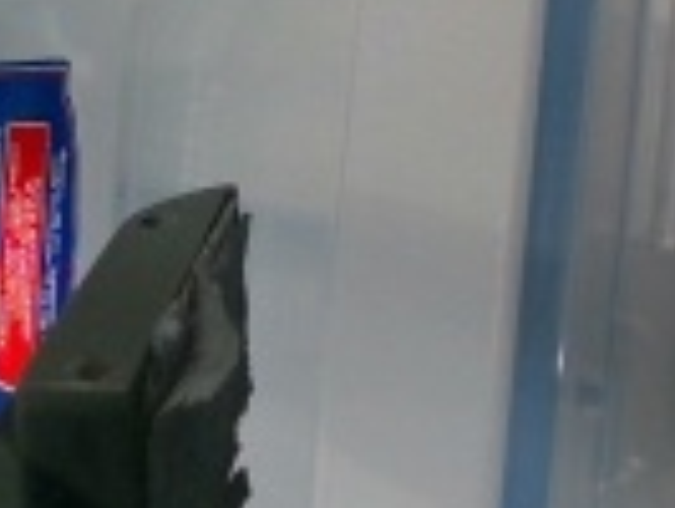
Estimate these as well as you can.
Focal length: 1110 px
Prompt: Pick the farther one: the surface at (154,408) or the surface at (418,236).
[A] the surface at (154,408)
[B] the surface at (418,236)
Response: B

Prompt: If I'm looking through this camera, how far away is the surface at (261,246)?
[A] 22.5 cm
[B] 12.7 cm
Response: B

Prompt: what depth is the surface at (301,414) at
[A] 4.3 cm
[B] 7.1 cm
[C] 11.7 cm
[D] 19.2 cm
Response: C

